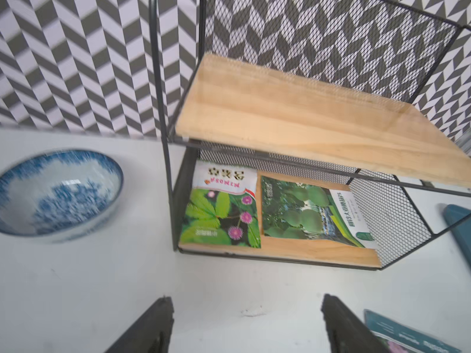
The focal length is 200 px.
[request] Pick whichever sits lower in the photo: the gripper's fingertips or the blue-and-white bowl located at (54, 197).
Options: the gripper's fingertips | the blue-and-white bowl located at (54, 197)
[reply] the gripper's fingertips
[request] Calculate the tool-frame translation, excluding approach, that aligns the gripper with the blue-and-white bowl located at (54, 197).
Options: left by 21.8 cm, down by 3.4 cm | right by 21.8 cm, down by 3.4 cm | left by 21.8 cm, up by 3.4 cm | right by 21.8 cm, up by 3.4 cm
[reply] left by 21.8 cm, down by 3.4 cm
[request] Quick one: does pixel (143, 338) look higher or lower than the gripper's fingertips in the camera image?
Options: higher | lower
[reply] lower
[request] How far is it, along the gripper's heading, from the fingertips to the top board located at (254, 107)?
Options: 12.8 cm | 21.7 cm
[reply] 12.8 cm
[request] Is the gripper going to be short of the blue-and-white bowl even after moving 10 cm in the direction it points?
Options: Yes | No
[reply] Yes
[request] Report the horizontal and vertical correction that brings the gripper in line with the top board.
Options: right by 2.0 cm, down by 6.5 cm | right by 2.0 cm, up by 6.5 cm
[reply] right by 2.0 cm, up by 6.5 cm
